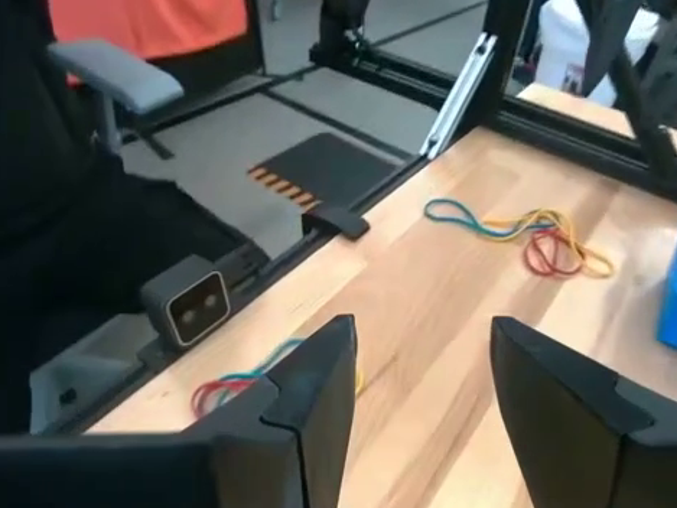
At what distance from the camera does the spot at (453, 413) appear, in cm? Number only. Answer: 29.5
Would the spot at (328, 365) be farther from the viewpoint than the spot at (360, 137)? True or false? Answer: False
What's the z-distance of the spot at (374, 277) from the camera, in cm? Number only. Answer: 38.1
